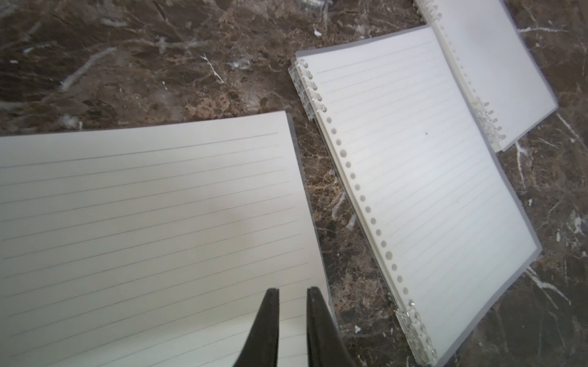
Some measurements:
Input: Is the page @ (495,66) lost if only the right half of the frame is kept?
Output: no
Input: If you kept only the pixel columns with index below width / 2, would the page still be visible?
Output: no
